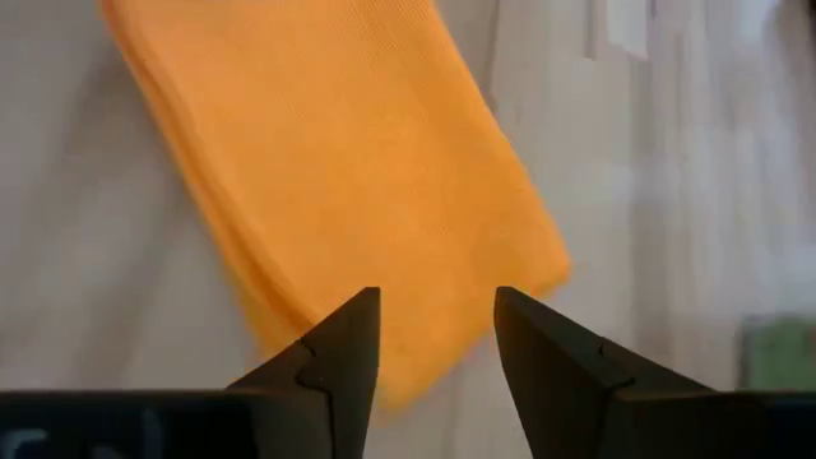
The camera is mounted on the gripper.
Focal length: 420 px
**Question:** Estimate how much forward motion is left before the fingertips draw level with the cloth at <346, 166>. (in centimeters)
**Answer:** 8

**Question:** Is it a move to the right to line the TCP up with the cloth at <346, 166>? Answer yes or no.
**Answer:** No.

